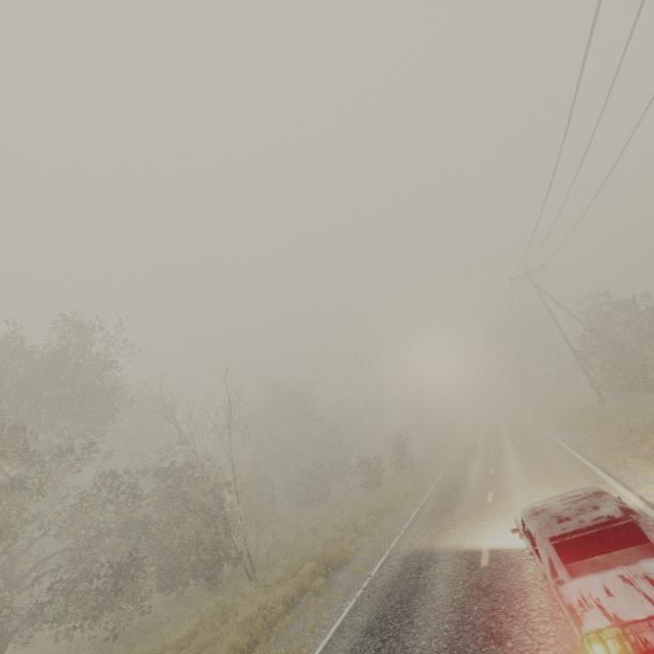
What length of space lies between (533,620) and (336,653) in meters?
3.89

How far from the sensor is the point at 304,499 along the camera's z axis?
3250 cm

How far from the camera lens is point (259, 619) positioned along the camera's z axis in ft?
29.6

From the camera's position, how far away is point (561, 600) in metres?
4.01

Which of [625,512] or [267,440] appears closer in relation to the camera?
[625,512]

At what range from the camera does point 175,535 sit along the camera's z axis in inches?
651

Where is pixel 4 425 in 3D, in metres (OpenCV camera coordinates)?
(-11.85, 3.62, 12.02)

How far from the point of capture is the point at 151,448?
111 feet

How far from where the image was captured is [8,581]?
13.3 m

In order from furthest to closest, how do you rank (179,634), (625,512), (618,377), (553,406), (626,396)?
(553,406) > (626,396) > (618,377) > (179,634) > (625,512)

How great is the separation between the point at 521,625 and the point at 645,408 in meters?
16.9

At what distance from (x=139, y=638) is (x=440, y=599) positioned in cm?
1220

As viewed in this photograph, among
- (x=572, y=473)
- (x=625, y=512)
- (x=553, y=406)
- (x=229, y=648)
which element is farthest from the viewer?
(x=553, y=406)

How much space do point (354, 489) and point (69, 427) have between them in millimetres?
25329

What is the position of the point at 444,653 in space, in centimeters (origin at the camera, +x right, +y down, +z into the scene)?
(188, 525, 526)

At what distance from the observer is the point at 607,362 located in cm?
2264

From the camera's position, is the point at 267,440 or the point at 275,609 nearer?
the point at 275,609

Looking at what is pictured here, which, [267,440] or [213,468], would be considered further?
[267,440]

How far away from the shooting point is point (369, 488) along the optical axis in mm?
27234

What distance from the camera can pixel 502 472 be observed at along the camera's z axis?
51.1 ft

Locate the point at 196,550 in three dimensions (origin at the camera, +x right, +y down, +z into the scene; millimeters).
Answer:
(-6335, 10856, 15898)

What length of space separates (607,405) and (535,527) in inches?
911
